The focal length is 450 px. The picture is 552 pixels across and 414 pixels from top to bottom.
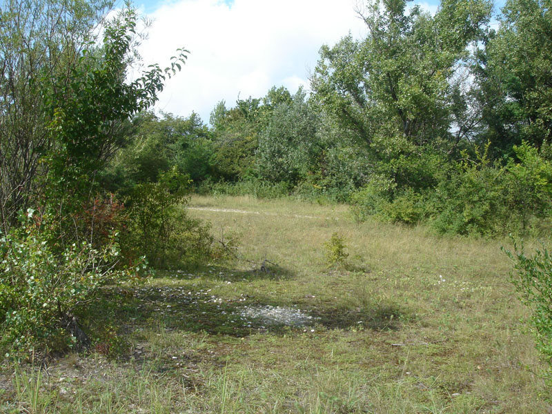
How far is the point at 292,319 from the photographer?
652 cm

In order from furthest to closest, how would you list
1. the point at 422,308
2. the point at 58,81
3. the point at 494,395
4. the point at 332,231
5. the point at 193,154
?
the point at 193,154, the point at 332,231, the point at 422,308, the point at 58,81, the point at 494,395

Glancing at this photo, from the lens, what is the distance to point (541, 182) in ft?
45.9

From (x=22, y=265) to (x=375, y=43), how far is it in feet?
53.0

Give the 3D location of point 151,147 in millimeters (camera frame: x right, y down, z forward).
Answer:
(-6861, -3288, 24516)

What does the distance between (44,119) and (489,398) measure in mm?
5793

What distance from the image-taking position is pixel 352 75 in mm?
17328

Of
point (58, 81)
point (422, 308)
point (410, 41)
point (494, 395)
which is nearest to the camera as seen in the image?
point (494, 395)

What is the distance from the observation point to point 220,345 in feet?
17.5

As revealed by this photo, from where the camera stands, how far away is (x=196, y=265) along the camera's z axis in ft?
32.3

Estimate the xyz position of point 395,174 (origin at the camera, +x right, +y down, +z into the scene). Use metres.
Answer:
(4.60, -1.26, 17.11)

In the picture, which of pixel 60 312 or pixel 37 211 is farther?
pixel 37 211

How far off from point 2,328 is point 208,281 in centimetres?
420

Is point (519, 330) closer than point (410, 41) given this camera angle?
Yes

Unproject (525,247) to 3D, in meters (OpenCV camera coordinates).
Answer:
(6.60, 1.07, 11.78)

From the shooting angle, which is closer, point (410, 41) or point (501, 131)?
point (410, 41)

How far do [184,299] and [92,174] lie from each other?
2.62m

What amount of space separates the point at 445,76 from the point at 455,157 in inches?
284

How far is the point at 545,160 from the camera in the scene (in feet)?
55.6

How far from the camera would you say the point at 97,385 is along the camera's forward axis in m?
3.92

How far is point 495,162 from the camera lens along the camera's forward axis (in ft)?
47.6

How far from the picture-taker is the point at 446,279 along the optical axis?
30.1 feet

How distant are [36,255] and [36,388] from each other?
4.23ft
